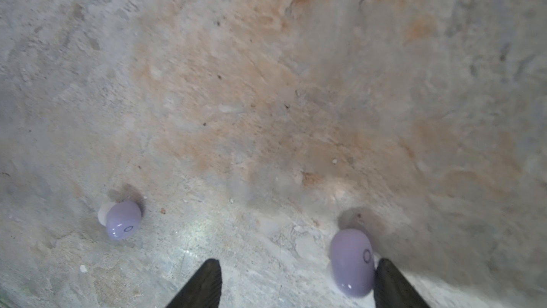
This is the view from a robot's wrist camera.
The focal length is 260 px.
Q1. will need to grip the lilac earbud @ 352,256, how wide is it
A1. Around 1.6 cm

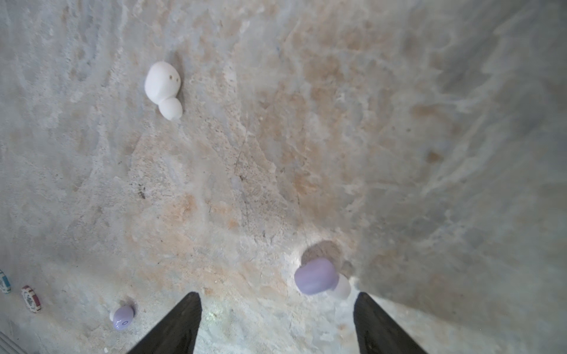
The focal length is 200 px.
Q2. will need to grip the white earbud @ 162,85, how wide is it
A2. Around 1.7 cm

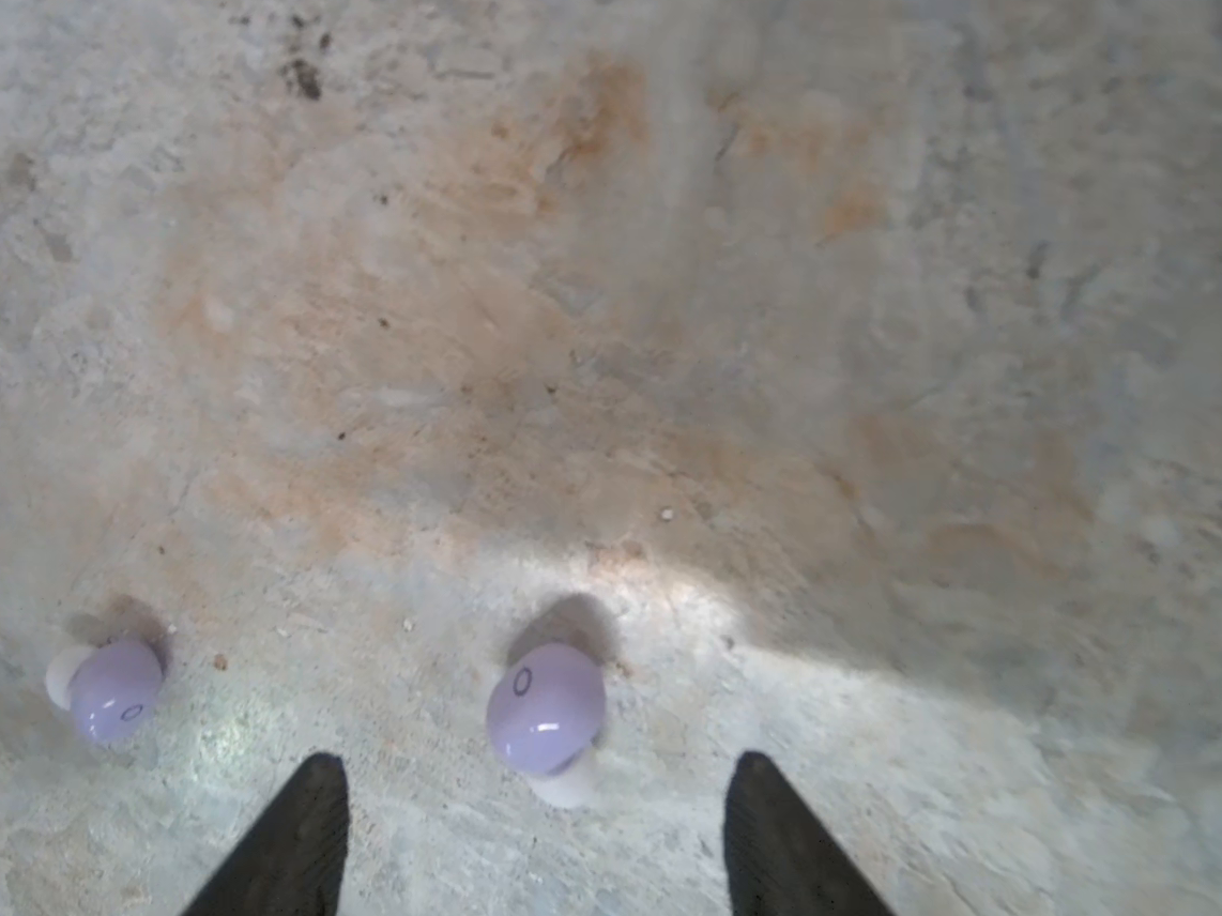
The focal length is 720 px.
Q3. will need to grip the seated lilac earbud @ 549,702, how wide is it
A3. Around 1.8 cm

